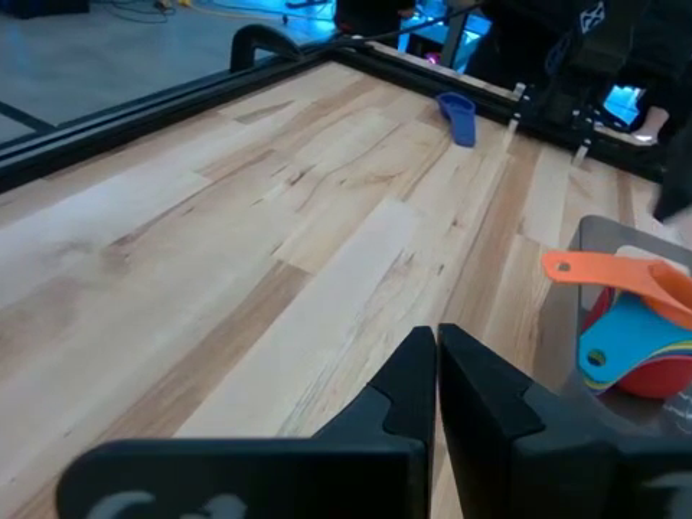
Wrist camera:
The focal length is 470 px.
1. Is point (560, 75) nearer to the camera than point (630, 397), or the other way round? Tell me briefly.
Point (630, 397), by the look of it.
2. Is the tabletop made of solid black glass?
No, the tabletop has a light wood-plank surface.
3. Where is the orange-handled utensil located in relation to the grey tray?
The orange-handled utensil is in the grey tray.
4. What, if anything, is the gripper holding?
Nothing.
